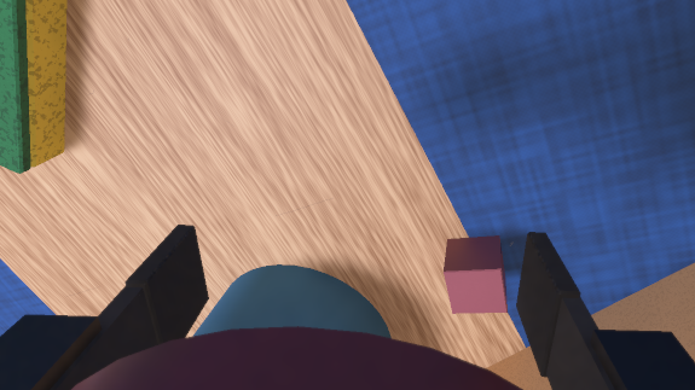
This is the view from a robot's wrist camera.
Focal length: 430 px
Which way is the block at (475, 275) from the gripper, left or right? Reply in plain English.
It's right for the block at (475, 275).
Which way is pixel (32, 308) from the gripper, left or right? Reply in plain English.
It's left for pixel (32, 308).
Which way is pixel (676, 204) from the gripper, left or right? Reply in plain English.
It's right for pixel (676, 204).
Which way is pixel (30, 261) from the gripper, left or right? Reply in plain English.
It's left for pixel (30, 261).
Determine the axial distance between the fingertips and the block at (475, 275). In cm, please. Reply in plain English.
Approximately 5.6 cm.
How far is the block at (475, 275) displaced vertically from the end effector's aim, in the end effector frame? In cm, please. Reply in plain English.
About 4.5 cm down.
